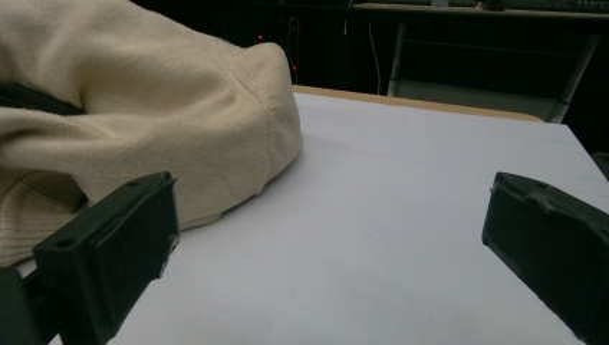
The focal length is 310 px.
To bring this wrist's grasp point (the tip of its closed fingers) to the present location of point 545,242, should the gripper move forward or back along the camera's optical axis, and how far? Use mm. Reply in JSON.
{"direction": "back", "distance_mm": 41}

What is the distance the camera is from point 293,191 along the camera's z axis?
0.821 ft

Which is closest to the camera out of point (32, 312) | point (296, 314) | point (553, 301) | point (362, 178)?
point (32, 312)

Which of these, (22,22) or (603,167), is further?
(603,167)

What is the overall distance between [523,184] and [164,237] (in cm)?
9.4

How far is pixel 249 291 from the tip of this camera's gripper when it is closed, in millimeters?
87

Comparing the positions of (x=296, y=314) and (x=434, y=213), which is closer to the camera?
(x=296, y=314)

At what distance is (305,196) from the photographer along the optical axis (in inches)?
9.65

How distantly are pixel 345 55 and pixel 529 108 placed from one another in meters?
0.915

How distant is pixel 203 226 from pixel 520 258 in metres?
0.181

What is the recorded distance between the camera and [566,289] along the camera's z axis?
6.8 centimetres

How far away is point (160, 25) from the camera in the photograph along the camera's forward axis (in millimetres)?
217

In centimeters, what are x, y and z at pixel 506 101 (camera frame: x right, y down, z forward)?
(96.2, -33.7, 147.3)

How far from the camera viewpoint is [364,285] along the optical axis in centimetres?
16.9

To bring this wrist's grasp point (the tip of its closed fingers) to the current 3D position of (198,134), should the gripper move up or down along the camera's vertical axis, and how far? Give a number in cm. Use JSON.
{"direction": "up", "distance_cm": 2.9}

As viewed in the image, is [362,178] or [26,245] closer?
[26,245]

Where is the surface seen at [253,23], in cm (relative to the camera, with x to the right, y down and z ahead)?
(-27.0, -79.8, 167.0)

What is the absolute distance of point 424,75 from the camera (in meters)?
1.573

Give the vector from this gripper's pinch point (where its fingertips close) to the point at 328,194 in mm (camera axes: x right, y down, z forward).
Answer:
(10, 11, 134)

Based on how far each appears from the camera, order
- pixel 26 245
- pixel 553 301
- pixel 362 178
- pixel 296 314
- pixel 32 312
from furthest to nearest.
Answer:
pixel 362 178 → pixel 26 245 → pixel 296 314 → pixel 553 301 → pixel 32 312

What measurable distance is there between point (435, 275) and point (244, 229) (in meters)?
0.121

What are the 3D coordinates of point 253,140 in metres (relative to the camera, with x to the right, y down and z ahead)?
(-0.032, -0.021, 0.202)

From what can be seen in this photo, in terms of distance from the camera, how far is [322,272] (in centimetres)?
17.7

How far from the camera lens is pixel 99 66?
0.631 feet

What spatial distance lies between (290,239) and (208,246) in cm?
5.1

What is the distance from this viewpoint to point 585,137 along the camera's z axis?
5.444 feet

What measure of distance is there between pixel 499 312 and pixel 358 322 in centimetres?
7.2
